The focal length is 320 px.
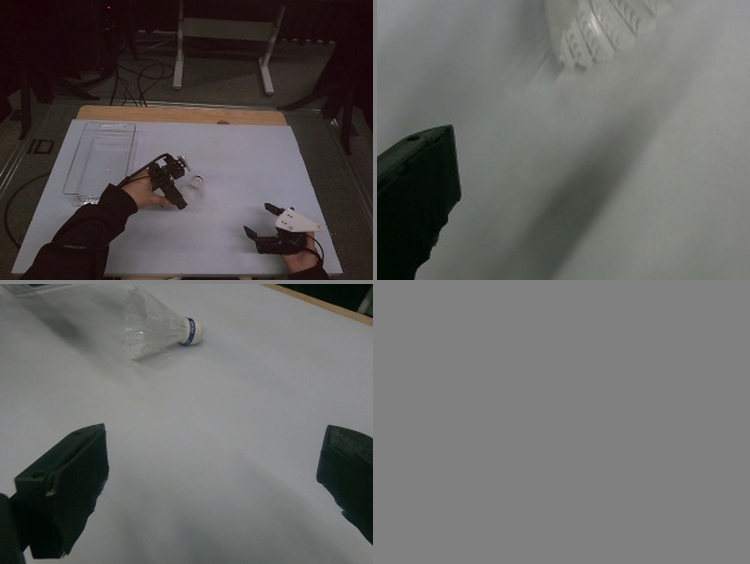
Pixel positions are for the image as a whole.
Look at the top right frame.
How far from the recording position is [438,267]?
0.498 feet

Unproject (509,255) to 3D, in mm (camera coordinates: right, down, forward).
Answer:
(-25, 54, 153)

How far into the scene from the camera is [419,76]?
0.478 feet

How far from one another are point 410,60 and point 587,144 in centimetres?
8.8

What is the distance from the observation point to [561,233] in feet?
0.504

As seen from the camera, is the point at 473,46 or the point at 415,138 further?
the point at 473,46

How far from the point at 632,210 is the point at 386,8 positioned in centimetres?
14.5

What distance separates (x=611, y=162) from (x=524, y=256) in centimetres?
6.0

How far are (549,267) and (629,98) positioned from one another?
0.290 ft

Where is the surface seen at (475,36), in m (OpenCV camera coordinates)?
(-0.040, -0.047, 0.145)

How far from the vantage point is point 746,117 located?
0.505 ft

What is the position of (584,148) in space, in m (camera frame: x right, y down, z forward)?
(0.010, 0.004, 0.151)

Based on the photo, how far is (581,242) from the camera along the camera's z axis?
154 mm

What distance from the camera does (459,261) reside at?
0.152 m

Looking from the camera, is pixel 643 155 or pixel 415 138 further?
pixel 643 155

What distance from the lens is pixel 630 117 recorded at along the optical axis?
15.1 centimetres

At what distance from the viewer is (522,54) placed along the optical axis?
0.147m

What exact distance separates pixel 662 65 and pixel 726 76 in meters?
0.034

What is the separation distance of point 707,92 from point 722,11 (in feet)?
0.133

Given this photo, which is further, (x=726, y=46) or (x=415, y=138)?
(x=726, y=46)

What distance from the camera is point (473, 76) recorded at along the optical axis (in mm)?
147
